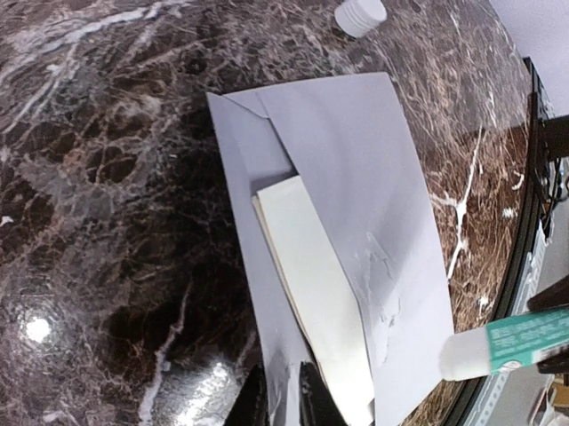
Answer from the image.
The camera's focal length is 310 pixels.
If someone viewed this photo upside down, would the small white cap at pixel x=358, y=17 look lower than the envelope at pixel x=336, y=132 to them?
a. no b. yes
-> b
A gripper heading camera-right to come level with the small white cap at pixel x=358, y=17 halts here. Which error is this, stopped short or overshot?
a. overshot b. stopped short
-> b
